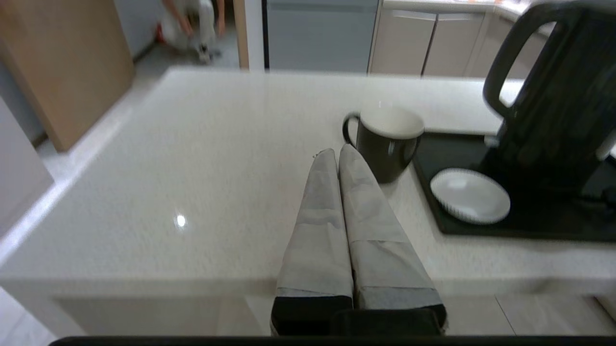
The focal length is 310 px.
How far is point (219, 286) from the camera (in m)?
0.348
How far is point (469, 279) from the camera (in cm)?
35.0
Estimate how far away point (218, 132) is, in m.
0.574
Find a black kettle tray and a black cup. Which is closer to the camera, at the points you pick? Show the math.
Black kettle tray: at (452, 154), depth ≈ 54.0 cm
Black cup: at (386, 142), depth ≈ 41.1 cm
Compare the depths: 41.1 < 54.0
Closer: black cup
